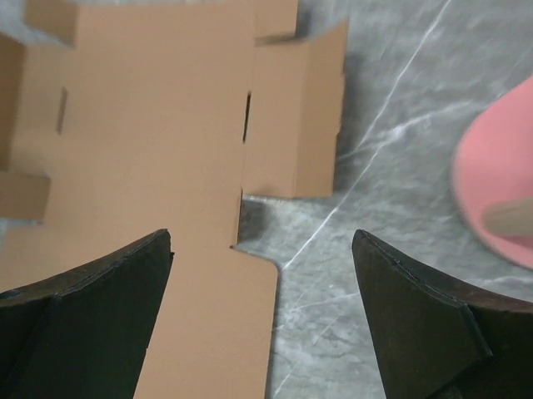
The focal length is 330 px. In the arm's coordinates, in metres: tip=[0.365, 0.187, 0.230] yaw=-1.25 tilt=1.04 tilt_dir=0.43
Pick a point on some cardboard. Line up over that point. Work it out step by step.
Cardboard: pixel (134, 115)
Where the gripper would land: (307, 244)
Error right in the picture ≈ -0.215 m
Error up in the picture ≈ 0.163 m
Picture right, in the arm's axes = (cos(yaw), sin(yaw)) = (cos(-1.25), sin(-1.25)) = (0.315, -0.949)
Picture up, in the arm's axes = (-sin(yaw), cos(yaw)) = (0.949, 0.315)
Move = error right × picture right + error up × picture up = -0.215 × (0.315, -0.949) + 0.163 × (0.949, 0.315) = (0.087, 0.255) m
Target = tip + move = (0.365, 0.187) + (0.087, 0.255) = (0.452, 0.442) m
Distance to move = √(0.087² + 0.255²) = 0.269 m
Lined up to begin with (within 0.02 m)? 0.269 ≥ 0.02, so no
